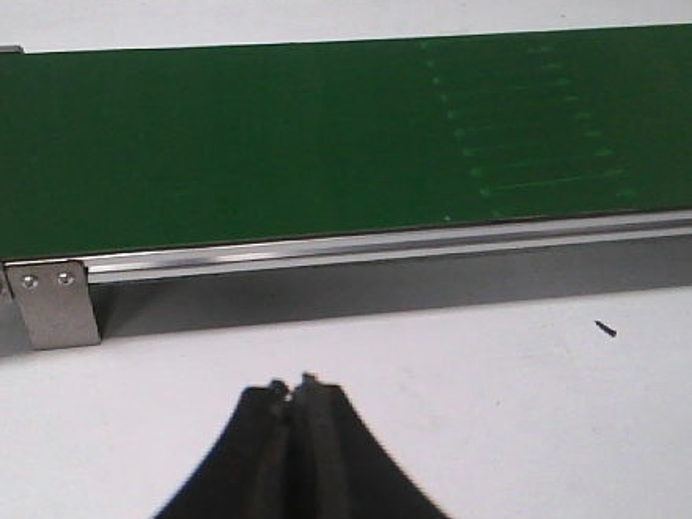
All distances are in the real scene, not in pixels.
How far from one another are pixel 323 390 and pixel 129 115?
33.5 cm

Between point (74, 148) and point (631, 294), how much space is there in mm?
325

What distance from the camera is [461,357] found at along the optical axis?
1.401ft

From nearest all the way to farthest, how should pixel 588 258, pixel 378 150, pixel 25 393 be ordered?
1. pixel 25 393
2. pixel 378 150
3. pixel 588 258

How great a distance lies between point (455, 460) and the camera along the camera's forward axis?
0.39 meters

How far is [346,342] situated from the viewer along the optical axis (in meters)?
0.42

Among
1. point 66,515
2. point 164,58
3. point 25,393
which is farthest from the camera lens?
point 164,58

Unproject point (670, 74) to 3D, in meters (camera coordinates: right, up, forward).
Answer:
(0.195, 0.112, 0.488)

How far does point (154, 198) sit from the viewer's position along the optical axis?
37.5cm

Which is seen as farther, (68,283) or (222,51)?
(222,51)

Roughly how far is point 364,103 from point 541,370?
6.93 inches

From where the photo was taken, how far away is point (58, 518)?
34.6 cm

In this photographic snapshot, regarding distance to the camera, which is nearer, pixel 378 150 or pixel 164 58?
pixel 378 150

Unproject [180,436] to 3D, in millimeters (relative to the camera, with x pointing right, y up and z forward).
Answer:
(-82, -87, 378)

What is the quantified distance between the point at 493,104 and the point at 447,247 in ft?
0.34

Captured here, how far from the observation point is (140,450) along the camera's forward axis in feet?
1.22

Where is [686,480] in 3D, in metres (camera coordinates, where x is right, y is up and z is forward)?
(0.167, -0.109, 0.399)

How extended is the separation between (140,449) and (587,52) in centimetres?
35.1

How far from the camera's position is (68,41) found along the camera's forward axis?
555 mm

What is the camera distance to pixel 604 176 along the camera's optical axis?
421 millimetres

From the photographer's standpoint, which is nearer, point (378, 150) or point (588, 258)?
point (378, 150)

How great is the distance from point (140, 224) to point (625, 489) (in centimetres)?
26.8

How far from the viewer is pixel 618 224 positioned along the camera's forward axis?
406 mm
